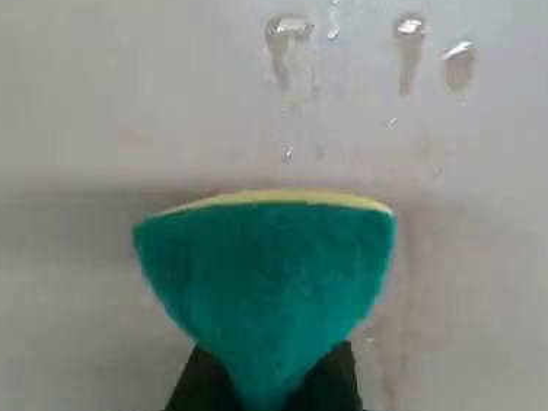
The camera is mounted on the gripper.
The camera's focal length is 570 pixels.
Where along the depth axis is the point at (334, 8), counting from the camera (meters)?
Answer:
0.203
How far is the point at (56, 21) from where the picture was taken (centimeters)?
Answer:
20.9
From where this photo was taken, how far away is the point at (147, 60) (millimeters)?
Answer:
210
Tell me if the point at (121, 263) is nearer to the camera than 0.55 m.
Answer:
yes
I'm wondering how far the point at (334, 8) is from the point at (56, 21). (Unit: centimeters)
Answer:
10.2
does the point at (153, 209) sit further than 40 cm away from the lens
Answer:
no
